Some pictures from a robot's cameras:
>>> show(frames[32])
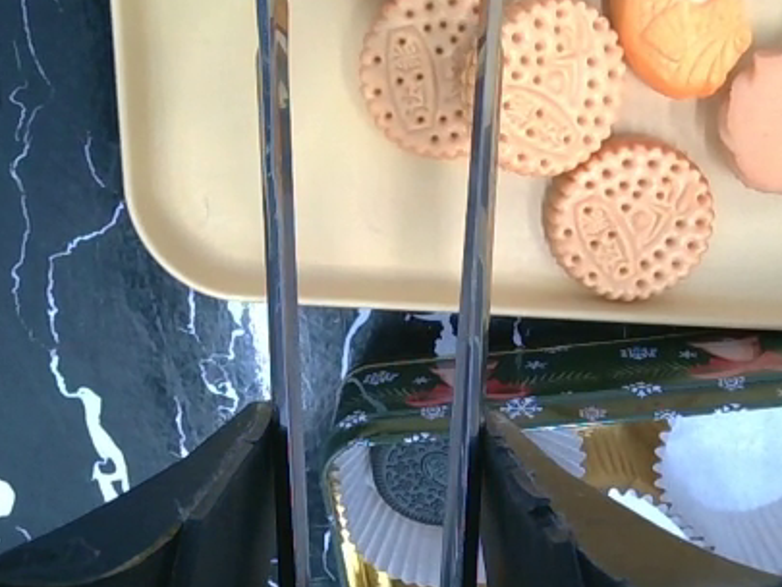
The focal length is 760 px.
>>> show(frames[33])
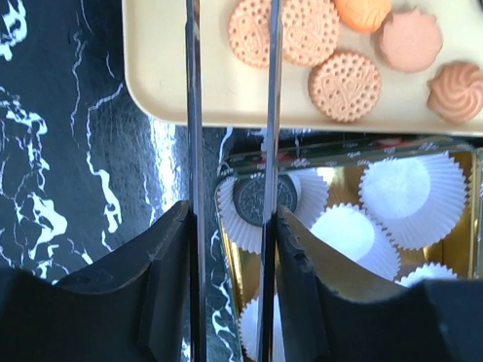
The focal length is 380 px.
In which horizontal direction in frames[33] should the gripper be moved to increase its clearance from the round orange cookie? left
